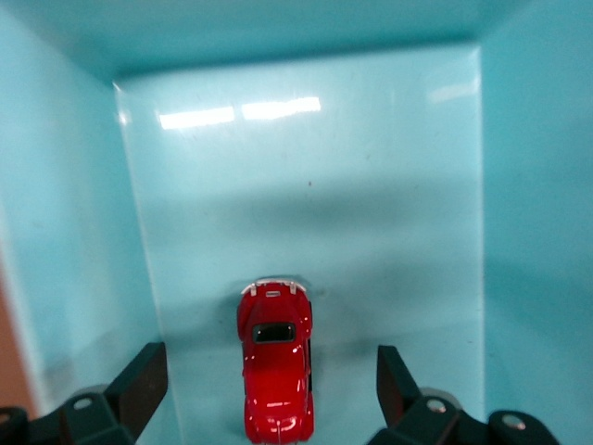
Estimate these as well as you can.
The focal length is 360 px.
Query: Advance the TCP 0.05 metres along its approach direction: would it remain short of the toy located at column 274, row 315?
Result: No
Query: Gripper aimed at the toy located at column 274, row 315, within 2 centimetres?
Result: Yes
